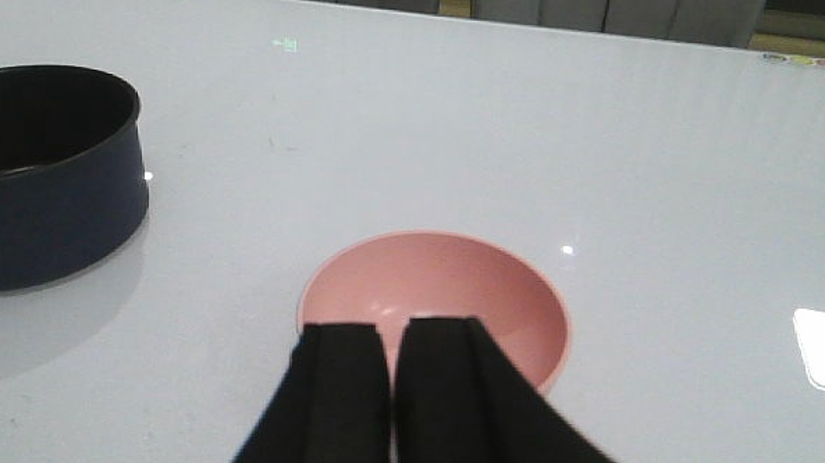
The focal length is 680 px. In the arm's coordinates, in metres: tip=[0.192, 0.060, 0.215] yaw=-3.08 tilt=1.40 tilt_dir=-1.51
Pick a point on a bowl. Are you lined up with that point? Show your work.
Bowl: at (394, 277)
Spot straight below the gripper: (393, 372)
Offset right in the picture ≈ 0.003 m
Offset up in the picture ≈ 0.231 m
Picture right, in the arm's axes = (cos(yaw), sin(yaw)) = (cos(-3.08), sin(-3.08)) = (-0.998, -0.062)
Picture up, in the arm's axes = (-sin(yaw), cos(yaw)) = (0.062, -0.998)
Move = offset right × picture right + offset up × picture up = 0.003 × (-0.998, -0.062) + 0.231 × (0.062, -0.998) = (0.011, -0.231) m
New position = tip + move = (0.192, 0.060) + (0.011, -0.231) = (0.203, -0.171) m
Length of the move = √(0.011² + (-0.231)²) = 0.231 m
Lined up (within 0.02 m)? 0.231 ≥ 0.02, so no
